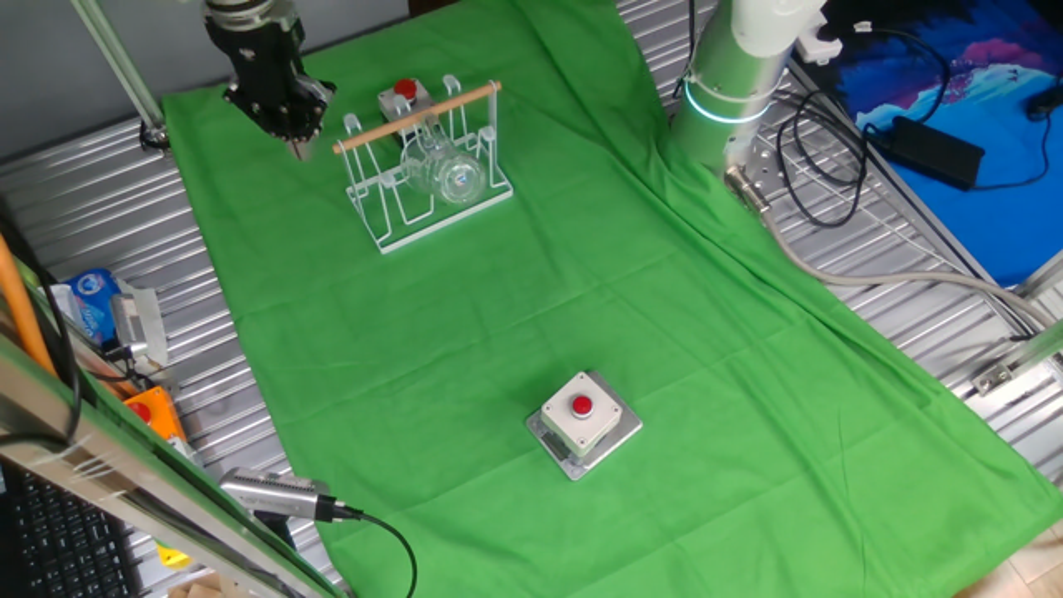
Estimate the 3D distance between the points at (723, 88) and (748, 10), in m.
0.142
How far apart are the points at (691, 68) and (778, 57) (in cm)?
12.6
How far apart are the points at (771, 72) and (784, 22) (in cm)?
9.2
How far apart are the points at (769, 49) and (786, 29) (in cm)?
3.4
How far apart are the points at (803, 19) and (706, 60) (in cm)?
13.5
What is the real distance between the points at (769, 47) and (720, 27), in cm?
6.7
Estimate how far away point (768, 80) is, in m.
1.017
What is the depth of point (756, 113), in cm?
107.9
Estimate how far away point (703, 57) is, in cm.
102.2
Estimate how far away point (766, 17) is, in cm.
90.7
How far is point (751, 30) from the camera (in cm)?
92.8
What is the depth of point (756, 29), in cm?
92.4
